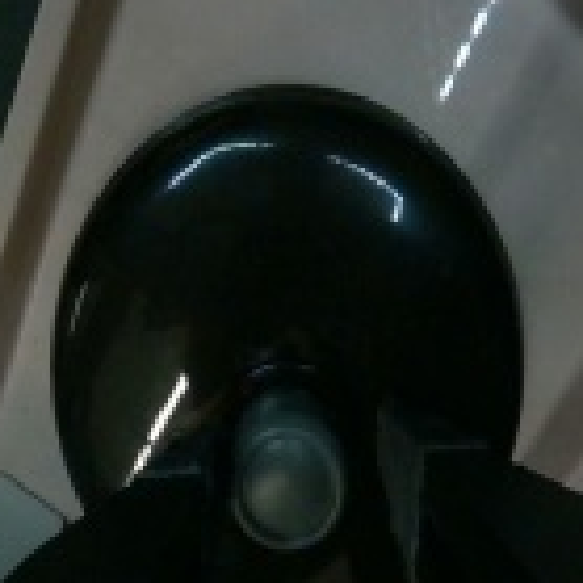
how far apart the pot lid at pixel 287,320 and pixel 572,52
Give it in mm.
72
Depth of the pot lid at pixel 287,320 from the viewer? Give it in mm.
143
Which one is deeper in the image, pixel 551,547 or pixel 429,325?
pixel 429,325
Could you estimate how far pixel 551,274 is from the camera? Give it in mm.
154
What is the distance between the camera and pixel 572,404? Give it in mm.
161
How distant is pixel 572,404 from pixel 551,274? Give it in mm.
26
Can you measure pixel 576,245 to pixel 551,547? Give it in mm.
81
